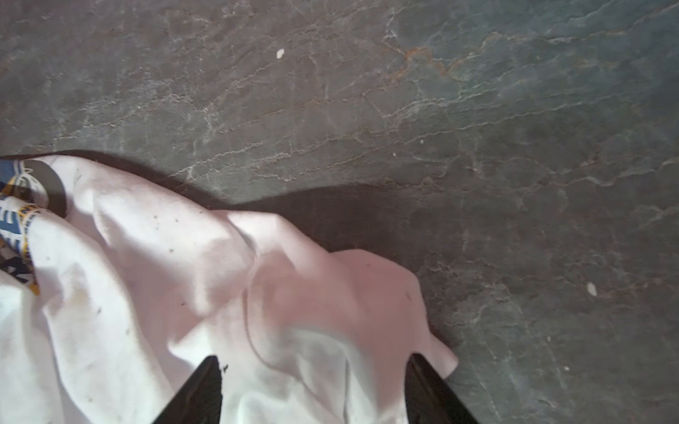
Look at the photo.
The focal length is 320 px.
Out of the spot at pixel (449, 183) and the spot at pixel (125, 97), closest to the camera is the spot at pixel (449, 183).
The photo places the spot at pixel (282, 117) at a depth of 21.8 cm.
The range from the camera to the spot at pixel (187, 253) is 19.5 cm.
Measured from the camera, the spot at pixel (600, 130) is 18.9 cm away.
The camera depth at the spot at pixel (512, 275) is 18.5 cm.
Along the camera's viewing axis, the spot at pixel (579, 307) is 17.9 cm out.
